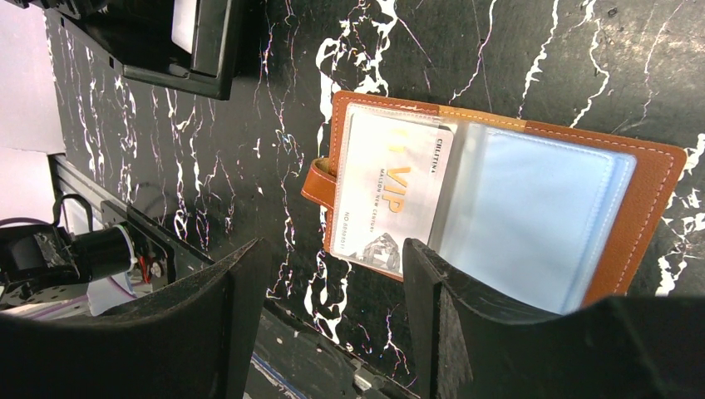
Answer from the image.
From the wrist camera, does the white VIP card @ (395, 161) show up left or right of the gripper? right
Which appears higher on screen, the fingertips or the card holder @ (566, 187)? the card holder @ (566, 187)
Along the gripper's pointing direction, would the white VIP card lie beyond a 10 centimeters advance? no
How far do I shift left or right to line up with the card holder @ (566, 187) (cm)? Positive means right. +9.6
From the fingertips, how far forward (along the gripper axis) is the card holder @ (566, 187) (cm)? 1.6
